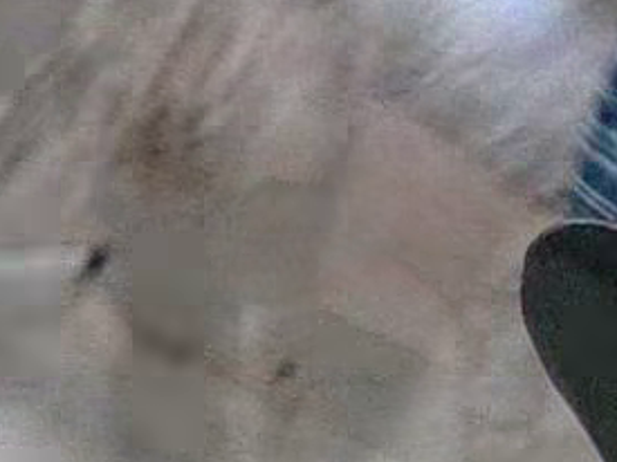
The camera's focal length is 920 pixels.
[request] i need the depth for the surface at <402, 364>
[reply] I'd estimate 1.005 meters.
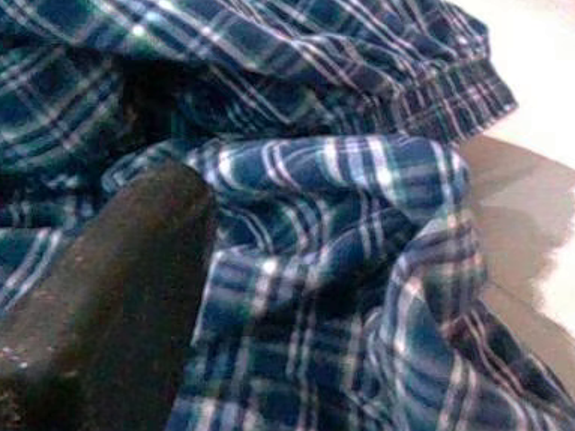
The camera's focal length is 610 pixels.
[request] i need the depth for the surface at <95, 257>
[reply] I'd estimate 0.073 meters.
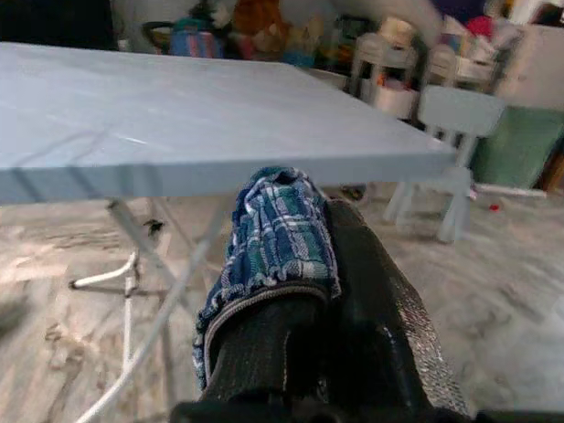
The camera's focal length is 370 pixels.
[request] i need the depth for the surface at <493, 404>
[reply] I'd estimate 1.030 meters.
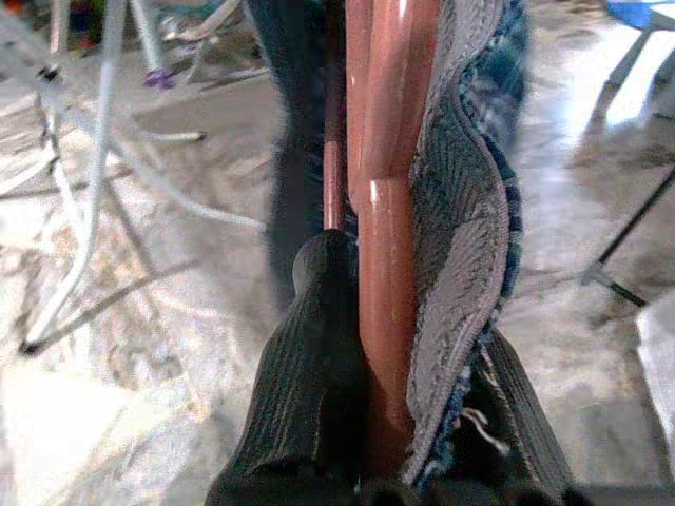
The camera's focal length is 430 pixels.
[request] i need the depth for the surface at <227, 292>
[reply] I'd estimate 0.987 meters.
